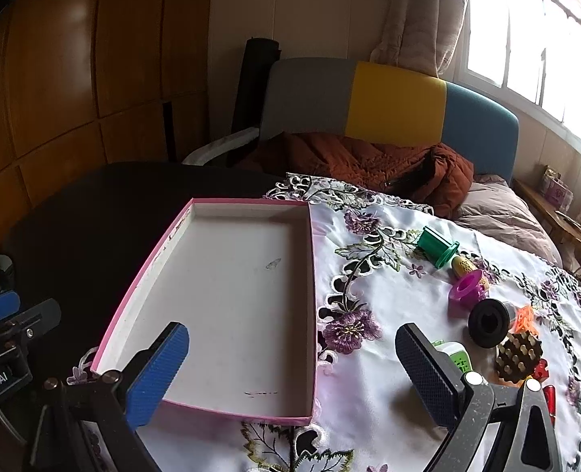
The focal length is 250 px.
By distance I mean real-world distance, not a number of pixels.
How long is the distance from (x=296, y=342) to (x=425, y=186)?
587 mm

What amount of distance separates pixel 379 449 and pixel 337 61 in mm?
1155

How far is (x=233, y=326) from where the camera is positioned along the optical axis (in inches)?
8.83

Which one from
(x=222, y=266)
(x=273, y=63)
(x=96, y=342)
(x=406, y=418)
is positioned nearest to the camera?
(x=406, y=418)

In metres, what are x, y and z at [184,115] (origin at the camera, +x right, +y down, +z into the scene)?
(-0.577, -0.669, 1.161)

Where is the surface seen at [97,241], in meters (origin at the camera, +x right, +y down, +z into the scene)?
(-0.324, 0.004, 0.324)

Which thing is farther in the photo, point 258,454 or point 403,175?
point 403,175

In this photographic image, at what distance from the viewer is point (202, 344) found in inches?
8.06

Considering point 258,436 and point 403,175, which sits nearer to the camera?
point 258,436

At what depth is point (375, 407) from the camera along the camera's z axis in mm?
161

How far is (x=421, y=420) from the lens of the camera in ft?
0.48

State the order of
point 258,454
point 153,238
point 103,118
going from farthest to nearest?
point 103,118 > point 153,238 > point 258,454

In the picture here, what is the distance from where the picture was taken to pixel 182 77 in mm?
1041

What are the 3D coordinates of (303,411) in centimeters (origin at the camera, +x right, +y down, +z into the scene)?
(1.0, 13.6, 15.8)

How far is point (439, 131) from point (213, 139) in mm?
1265

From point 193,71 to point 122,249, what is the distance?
1274 mm

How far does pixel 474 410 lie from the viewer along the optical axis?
43 mm

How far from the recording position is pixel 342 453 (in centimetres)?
12.9

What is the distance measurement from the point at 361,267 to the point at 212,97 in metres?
1.46

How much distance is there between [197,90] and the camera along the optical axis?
1.19m

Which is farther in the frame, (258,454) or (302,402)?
(302,402)

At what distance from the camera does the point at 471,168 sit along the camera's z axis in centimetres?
65.3

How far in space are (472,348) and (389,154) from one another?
0.68 m
